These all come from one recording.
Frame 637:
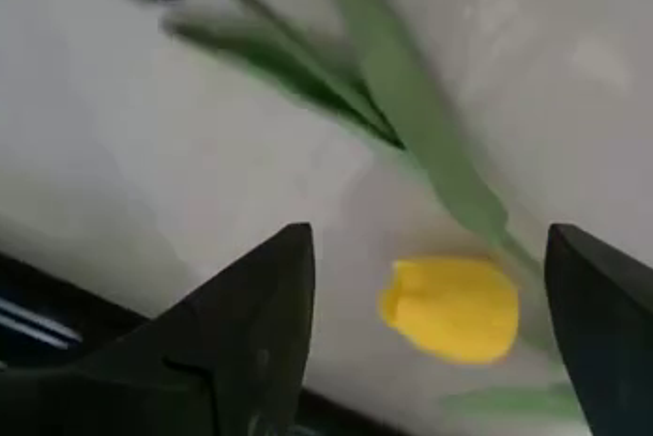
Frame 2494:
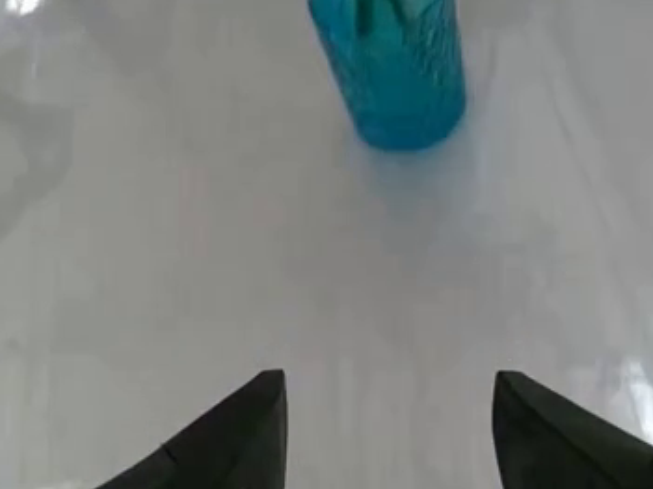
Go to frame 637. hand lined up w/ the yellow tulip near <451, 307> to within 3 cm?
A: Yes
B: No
B: No
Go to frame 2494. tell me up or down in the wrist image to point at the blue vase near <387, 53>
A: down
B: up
B: up
